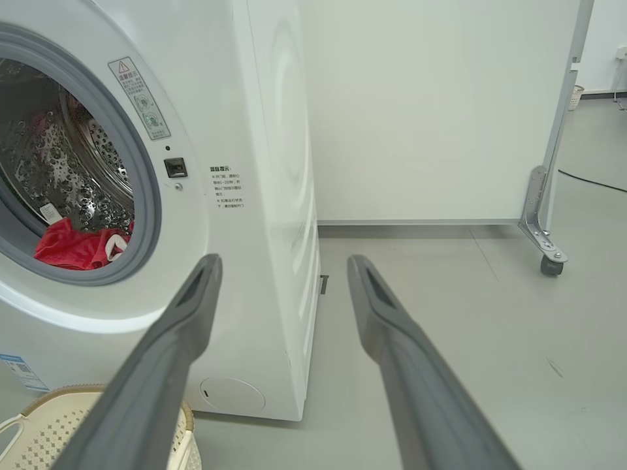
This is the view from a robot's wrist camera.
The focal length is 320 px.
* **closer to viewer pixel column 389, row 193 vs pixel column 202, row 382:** Pixel column 202, row 382
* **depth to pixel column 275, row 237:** 36.3 cm
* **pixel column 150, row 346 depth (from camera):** 7.0 cm
